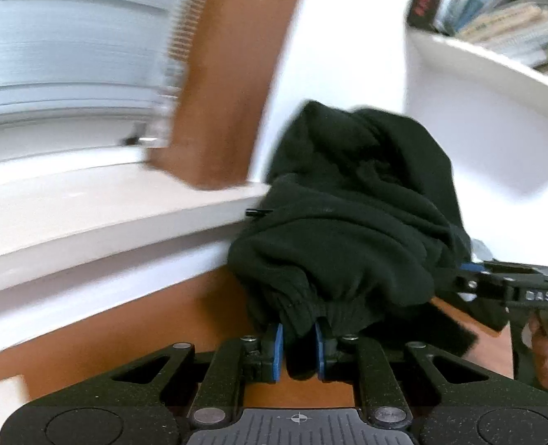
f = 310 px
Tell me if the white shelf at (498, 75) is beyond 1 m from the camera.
Nope

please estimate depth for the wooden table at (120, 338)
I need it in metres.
0.241 m

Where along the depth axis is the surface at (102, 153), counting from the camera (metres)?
0.292 m

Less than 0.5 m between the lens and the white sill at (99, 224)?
Yep

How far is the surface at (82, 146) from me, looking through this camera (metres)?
0.266 m

